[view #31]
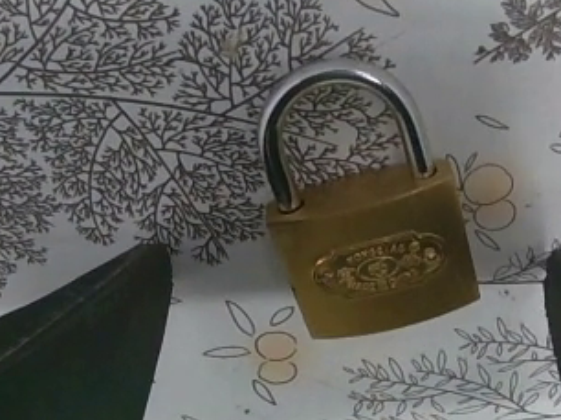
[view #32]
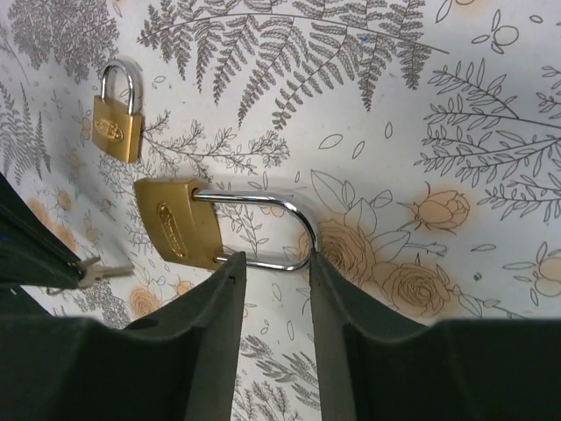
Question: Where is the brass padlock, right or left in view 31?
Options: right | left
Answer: right

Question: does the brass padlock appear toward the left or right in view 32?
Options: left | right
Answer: left

